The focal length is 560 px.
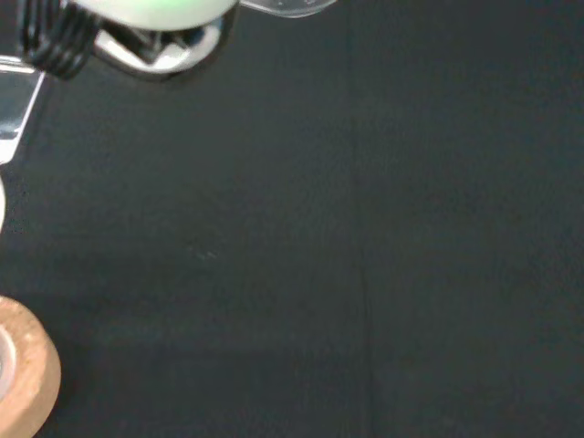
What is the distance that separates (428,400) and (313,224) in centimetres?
12.9

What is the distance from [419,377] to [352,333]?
1.76 inches

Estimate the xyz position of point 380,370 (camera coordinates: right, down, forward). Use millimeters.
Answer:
(50, 87, 322)

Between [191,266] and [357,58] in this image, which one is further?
[357,58]

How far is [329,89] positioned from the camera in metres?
0.443

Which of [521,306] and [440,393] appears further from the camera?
[521,306]

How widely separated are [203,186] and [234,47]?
0.468 feet

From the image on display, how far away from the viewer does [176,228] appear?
35.9 centimetres

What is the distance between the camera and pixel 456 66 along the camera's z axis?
0.474 meters

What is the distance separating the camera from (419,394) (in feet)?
1.039

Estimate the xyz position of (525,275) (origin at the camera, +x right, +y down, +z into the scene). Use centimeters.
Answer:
(15.1, 3.6, 36.8)

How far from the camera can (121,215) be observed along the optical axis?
1.182 feet

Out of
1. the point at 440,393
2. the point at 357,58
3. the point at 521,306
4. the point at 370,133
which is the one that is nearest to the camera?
the point at 440,393

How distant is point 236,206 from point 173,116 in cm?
9.2

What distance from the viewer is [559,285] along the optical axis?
1.202 ft

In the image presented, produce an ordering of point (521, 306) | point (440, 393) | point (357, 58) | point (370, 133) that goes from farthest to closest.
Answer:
1. point (357, 58)
2. point (370, 133)
3. point (521, 306)
4. point (440, 393)

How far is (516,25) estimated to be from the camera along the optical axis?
513 millimetres

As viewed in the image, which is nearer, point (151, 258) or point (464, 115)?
point (151, 258)

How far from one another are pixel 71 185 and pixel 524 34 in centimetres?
40.6

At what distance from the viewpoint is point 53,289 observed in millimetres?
328

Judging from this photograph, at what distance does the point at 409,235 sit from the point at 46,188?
0.790ft

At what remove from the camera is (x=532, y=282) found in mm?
366

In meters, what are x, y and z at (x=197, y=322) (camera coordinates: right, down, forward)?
(-0.057, 0.060, 0.326)
